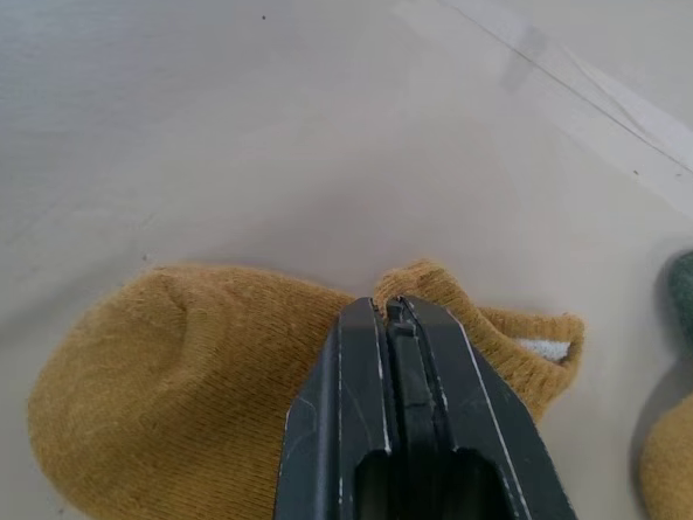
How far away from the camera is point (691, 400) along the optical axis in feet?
0.470

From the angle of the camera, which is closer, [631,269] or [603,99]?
[631,269]

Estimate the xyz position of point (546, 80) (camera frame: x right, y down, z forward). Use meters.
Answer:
(0.098, -0.089, 0.228)

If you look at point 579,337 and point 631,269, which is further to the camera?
point 631,269

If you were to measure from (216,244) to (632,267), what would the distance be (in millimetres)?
153

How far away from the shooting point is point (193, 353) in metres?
0.091

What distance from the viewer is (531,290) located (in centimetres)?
15.6

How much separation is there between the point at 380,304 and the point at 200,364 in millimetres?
40

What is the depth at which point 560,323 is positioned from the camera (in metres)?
0.119

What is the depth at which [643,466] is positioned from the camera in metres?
0.132

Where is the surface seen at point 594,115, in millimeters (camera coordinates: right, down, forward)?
(119, -70, 223)

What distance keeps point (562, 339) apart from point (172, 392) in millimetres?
94

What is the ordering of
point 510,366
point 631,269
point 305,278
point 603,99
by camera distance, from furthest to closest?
point 603,99 → point 631,269 → point 305,278 → point 510,366

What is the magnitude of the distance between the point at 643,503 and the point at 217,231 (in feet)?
0.481

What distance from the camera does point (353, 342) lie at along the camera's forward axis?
0.073 m

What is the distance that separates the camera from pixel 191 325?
9.3 centimetres

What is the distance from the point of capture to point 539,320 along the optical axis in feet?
0.382

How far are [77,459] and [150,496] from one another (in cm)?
1.4

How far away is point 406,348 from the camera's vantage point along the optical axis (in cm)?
7.3

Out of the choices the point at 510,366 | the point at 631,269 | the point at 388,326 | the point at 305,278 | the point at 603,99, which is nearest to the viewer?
the point at 388,326

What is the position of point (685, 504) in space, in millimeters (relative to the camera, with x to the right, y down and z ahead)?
(92, 67, 125)

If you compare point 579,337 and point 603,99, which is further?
point 603,99
